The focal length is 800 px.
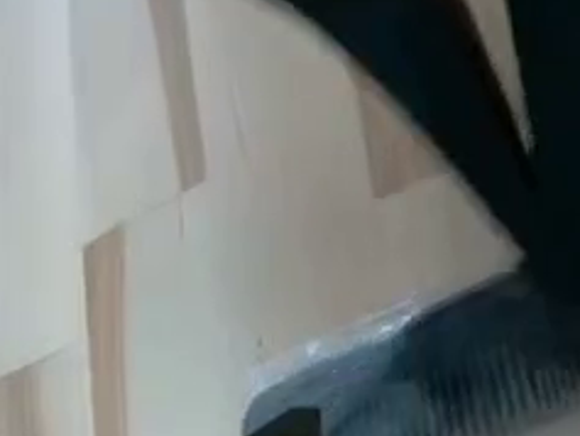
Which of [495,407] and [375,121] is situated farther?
[375,121]

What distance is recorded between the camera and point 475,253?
14.7 centimetres

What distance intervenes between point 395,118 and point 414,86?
0.06 metres

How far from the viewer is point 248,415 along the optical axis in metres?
0.17

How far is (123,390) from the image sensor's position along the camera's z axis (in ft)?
0.63

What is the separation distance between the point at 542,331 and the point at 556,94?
0.143ft

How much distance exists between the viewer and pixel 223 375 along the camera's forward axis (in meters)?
0.17

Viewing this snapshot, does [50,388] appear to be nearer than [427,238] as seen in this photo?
No

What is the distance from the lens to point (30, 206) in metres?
0.24

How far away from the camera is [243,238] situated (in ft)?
0.60

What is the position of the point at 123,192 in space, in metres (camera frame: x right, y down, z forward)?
(-0.042, -0.006, 0.215)

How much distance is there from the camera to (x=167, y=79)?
0.22m

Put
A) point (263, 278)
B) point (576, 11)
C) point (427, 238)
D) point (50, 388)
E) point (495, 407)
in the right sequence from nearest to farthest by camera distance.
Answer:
point (576, 11) → point (495, 407) → point (427, 238) → point (263, 278) → point (50, 388)

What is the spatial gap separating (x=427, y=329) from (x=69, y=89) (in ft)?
0.46

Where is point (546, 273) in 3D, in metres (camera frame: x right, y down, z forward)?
(0.045, 0.009, 0.134)

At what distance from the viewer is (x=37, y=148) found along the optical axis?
24.4 centimetres

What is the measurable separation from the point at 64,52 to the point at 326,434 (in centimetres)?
15.1

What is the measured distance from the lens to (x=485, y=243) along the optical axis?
0.481 feet

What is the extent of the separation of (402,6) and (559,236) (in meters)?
0.05

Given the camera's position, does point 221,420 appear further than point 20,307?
No

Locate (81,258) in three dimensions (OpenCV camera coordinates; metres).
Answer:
(-0.053, 0.011, 0.216)

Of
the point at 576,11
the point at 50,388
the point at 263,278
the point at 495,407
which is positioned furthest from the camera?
the point at 50,388
